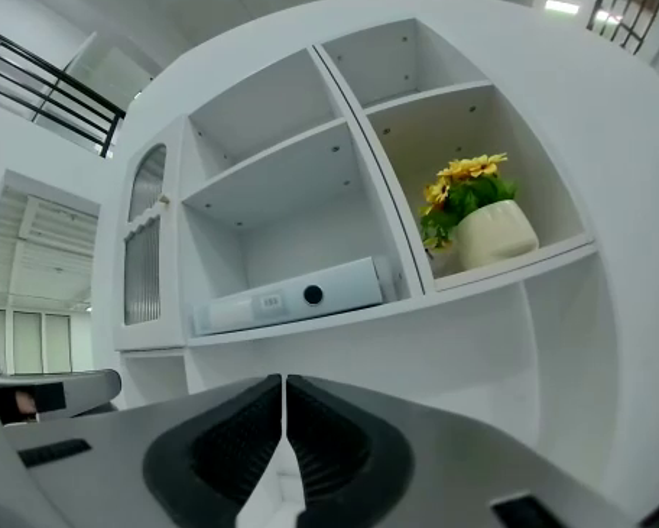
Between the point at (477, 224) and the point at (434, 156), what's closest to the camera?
The point at (477, 224), by the look of it.
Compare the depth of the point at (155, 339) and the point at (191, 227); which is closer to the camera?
I'd say the point at (155, 339).
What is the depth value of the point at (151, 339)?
Maybe 13.9 inches.
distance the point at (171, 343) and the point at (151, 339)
Roughly 2.9 inches.
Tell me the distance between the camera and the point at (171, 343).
Its depth is about 13.3 inches.
